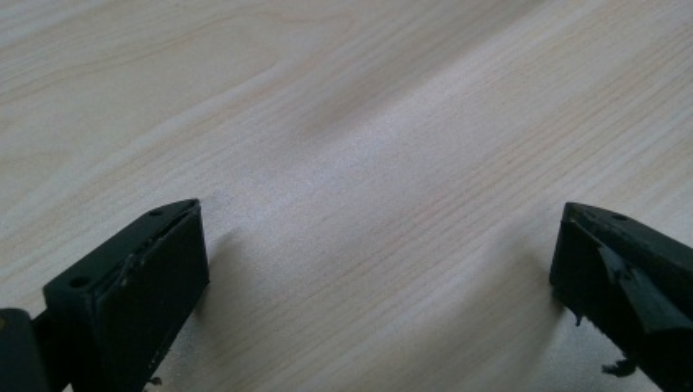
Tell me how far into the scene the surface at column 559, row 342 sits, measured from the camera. 93 mm from the camera.
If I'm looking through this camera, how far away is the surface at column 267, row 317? Roughly 95 mm.
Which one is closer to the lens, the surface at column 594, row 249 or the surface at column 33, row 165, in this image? I'd say the surface at column 594, row 249.
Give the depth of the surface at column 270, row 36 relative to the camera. Close to 127 mm.
